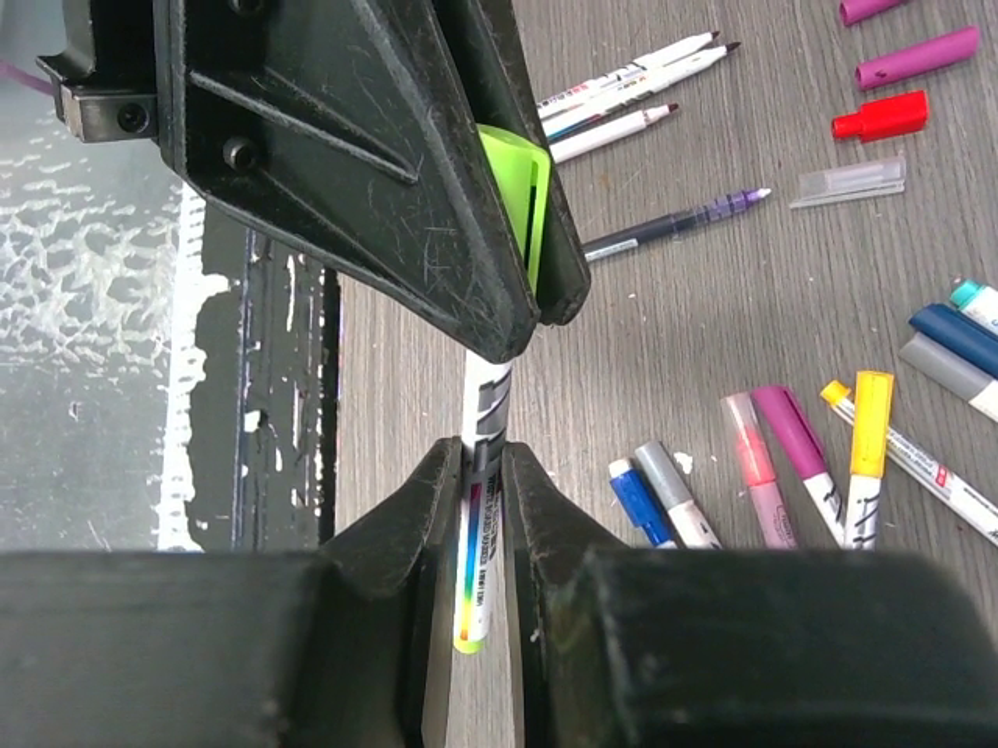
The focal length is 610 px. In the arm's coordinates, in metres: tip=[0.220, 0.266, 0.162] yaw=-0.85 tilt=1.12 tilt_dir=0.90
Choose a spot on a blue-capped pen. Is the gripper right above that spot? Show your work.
Blue-capped pen: pixel (635, 499)
Going straight down, the gripper lands at: (481, 454)
Gap right in the image ≈ 0.018 m
Gap up in the image ≈ -0.008 m
Image right, in the arm's axes = (cos(yaw), sin(yaw)) = (cos(-0.85), sin(-0.85)) = (0.660, -0.751)
Image up, in the arm's axes = (-sin(yaw), cos(yaw)) = (0.751, 0.660)
Move = gap right × image right + gap up × image up = 0.018 × (0.660, -0.751) + (-0.008) × (0.751, 0.660) = (0.006, -0.019) m
New position = tip + move = (0.220, 0.266) + (0.006, -0.019) = (0.226, 0.247) m
Length of the move = √(0.006² + (-0.019)²) = 0.01992 m
Lined up (within 0.02 m)? 0.01992 < 0.02, so yes
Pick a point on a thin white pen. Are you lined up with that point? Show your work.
Thin white pen: pixel (615, 131)
Going straight down, the gripper lands at: (481, 454)
Gap right in the image ≈ 0.017 m
Gap up in the image ≈ 0.174 m
Image right, in the arm's axes = (cos(yaw), sin(yaw)) = (cos(-0.85), sin(-0.85)) = (0.660, -0.751)
Image up, in the arm's axes = (-sin(yaw), cos(yaw)) = (0.751, 0.660)
Move = gap right × image right + gap up × image up = 0.017 × (0.660, -0.751) + 0.174 × (0.751, 0.660) = (0.142, 0.102) m
New position = tip + move = (0.220, 0.266) + (0.142, 0.102) = (0.362, 0.368) m
Length of the move = √(0.142² + 0.102²) = 0.175 m
Lined up (within 0.02 m)? 0.175 ≥ 0.02, so no
